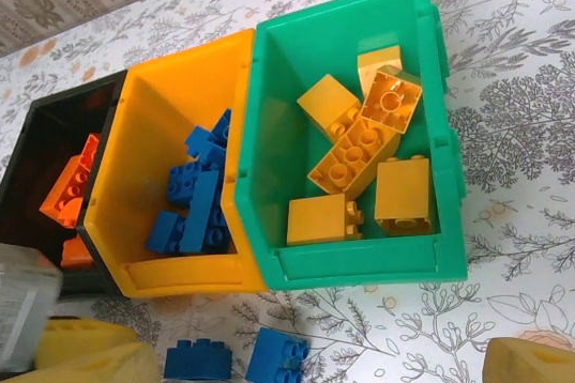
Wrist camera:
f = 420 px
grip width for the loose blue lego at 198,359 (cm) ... 2.5
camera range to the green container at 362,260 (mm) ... 237
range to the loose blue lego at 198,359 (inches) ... 10.5
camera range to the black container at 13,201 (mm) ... 350
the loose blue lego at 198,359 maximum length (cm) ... 4.2
